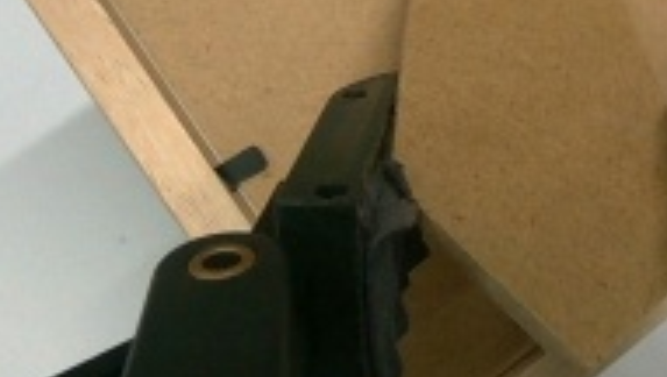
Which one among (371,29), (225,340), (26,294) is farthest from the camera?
(26,294)

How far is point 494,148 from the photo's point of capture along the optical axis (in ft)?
0.27

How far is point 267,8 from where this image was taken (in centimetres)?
12.2

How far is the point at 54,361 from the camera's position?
0.602 ft

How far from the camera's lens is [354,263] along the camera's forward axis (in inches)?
2.72

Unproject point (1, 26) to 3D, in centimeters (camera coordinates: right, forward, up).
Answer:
(-9.5, 23.9, 4.8)

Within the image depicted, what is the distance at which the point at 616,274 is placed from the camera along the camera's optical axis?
0.07m

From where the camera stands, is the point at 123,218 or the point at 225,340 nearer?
the point at 225,340

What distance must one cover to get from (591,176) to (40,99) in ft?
0.58

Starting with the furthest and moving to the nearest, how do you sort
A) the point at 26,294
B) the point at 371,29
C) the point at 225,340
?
the point at 26,294 → the point at 371,29 → the point at 225,340

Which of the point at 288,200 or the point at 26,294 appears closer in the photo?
the point at 288,200

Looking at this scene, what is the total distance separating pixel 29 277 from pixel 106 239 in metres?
0.02

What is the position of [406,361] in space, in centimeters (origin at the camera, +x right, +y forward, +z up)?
(1.2, 12.1, -2.7)

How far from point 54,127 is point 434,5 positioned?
145 millimetres

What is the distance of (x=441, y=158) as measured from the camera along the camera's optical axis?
7.9 cm

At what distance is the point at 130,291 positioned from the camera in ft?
0.61

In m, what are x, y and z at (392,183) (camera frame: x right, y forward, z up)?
(0.006, 0.076, 0.001)

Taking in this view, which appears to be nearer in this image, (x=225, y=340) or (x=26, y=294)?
(x=225, y=340)

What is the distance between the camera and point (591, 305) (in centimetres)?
7.1

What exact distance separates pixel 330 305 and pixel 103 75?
59 mm

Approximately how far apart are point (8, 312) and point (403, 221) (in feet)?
0.47

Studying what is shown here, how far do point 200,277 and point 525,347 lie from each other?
68 mm

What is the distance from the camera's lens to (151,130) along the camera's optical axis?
0.372ft
